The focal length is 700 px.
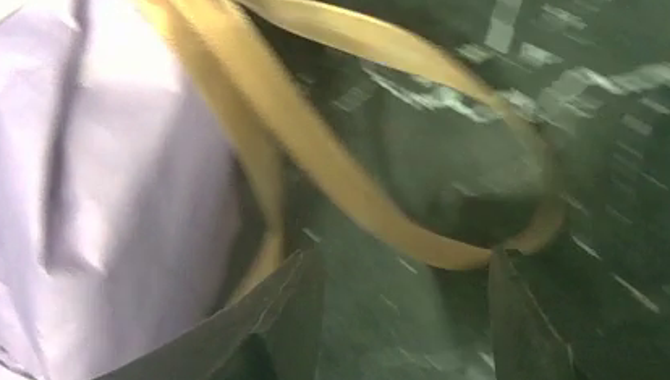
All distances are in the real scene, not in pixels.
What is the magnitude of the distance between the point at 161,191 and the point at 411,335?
0.244 feet

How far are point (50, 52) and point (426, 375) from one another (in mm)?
117

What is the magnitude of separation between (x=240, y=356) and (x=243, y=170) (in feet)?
0.29

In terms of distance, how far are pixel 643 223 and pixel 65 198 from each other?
122 mm

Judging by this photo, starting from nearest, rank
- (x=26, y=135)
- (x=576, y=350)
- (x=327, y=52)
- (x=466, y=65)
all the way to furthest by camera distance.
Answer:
(x=576, y=350)
(x=26, y=135)
(x=466, y=65)
(x=327, y=52)

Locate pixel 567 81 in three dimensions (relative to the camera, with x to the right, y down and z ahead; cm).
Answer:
(5.3, -2.5, 15.6)

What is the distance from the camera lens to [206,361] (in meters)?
0.09

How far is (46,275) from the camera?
144mm

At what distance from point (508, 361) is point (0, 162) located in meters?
0.11

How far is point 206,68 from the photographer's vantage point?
0.505 ft

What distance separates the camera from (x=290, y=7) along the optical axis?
0.17 m

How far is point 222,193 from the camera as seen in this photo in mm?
167

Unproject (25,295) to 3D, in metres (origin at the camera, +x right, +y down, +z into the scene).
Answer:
(-0.061, 0.021, 0.148)

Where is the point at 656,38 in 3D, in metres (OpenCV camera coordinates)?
(0.070, -0.033, 0.144)

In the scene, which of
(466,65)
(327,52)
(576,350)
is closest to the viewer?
(576,350)

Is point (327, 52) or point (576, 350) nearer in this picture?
point (576, 350)

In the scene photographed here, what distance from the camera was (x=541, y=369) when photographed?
0.09 m

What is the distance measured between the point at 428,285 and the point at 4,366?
152 millimetres

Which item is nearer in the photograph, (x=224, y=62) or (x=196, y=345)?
(x=196, y=345)

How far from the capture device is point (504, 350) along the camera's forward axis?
130 mm

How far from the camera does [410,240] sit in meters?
0.18

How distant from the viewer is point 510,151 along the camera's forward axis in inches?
6.48

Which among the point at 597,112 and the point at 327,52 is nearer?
the point at 597,112
